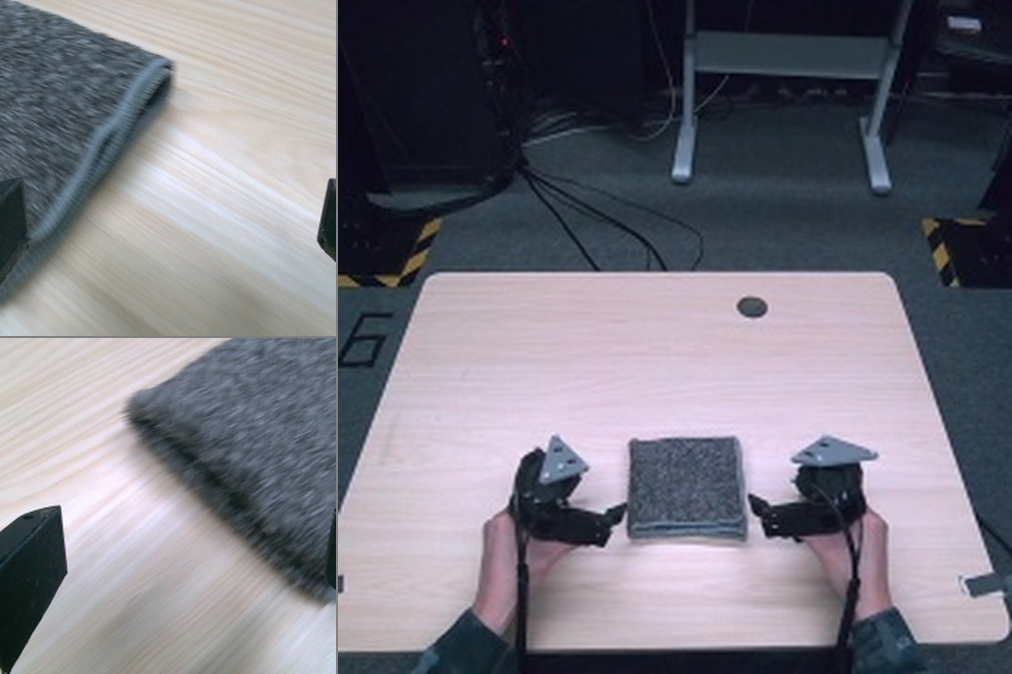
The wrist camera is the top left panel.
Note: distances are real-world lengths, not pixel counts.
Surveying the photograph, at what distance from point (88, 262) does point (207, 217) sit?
0.055m

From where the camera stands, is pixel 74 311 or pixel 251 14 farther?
pixel 251 14

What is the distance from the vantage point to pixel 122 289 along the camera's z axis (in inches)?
4.76

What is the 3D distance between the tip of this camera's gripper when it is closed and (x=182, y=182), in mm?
35

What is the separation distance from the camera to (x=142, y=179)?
148mm

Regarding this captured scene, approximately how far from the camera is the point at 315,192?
147 millimetres

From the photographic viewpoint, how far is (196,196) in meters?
0.144

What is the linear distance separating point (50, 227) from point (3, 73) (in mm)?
87

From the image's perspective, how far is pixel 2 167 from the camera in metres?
0.128

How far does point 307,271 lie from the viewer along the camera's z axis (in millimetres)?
127

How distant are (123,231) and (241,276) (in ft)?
0.171

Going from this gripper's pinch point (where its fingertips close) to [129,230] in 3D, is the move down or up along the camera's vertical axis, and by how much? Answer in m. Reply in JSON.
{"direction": "down", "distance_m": 0.021}

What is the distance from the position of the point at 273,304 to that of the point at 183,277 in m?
0.035

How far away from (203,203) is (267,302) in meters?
0.047

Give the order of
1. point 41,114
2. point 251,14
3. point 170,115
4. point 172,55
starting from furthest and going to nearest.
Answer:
point 251,14
point 172,55
point 170,115
point 41,114

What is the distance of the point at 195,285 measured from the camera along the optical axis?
0.123 meters

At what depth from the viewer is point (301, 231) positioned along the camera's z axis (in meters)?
0.136

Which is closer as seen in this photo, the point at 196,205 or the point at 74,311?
the point at 74,311

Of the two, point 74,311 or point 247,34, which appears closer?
point 74,311

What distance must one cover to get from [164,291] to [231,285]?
0.089 ft

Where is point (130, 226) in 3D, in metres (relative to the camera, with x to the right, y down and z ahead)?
(-0.017, 0.026, 0.135)

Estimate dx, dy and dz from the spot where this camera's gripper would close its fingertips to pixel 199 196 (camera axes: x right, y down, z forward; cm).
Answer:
(1.4, 0.7, 3.1)

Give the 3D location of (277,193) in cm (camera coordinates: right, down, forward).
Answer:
(5.1, 1.2, 14.6)

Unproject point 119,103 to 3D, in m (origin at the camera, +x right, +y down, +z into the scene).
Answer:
(-0.022, -0.030, 0.137)

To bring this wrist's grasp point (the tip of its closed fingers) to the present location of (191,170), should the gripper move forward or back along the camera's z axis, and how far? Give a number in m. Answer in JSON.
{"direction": "forward", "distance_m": 0.038}

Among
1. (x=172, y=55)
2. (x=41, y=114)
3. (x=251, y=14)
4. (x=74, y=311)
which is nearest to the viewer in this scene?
(x=74, y=311)

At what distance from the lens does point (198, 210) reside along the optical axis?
14.0cm
